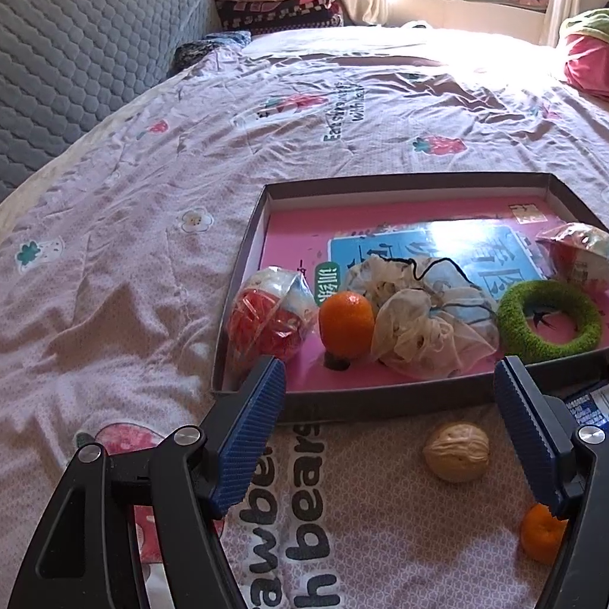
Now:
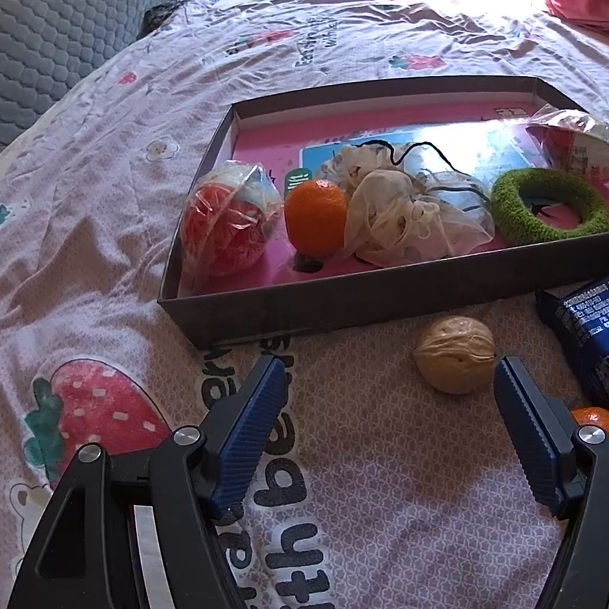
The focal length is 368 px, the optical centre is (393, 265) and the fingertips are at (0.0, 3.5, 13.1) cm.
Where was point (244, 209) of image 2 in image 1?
[286, 317]
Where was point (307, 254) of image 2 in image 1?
[336, 354]
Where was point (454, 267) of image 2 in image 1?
[461, 381]
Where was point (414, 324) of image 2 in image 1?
[424, 422]
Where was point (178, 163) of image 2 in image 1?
[212, 237]
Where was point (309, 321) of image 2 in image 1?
[337, 414]
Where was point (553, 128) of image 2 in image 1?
[559, 244]
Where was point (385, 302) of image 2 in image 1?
[402, 405]
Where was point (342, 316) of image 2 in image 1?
[365, 411]
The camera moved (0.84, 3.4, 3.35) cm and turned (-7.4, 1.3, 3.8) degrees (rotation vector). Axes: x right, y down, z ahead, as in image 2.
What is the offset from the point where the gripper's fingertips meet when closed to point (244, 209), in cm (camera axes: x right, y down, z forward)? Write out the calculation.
Same point in image 1: (286, 317)
Lens distortion: too large to triangulate
Depth by eye ≈ 16.4 cm
Right of the camera ≈ -7.1 cm
Down from the camera ≈ -2.7 cm
From the fingertips = (right, down, depth) - fingertips = (-7.1, -2.7, 16.4) - (0.0, 3.5, 13.1) = (-7.1, -6.2, 3.3) cm
Would closing now pinch that exact spot? no
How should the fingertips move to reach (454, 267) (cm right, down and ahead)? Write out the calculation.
Same point in image 1: (461, 381)
Lens distortion: too large to triangulate
Depth by eye ≈ 15.6 cm
Right of the camera = (x - centre x) * depth / focal length = (454 - 393) * 15.6 / 368 = 2.6 cm
Down from the camera = (y - centre y) * depth / focal length = (267 - 265) * 15.6 / 368 = 0.1 cm
From the fingertips = (right, down, depth) - fingertips = (2.6, 0.1, 15.6) - (0.0, 3.5, 13.1) = (2.6, -3.4, 2.5) cm
Would closing now pinch that exact spot? no
